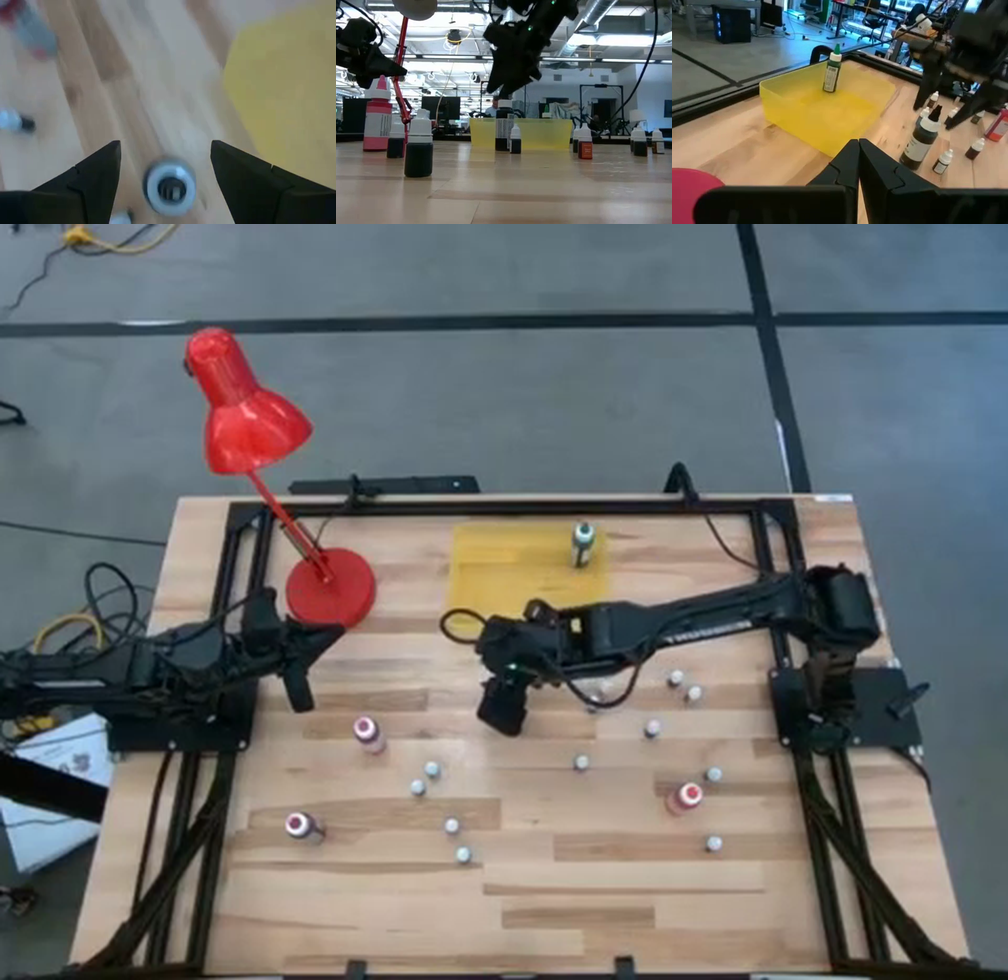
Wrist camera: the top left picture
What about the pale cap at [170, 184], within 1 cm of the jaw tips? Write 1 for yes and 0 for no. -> 0
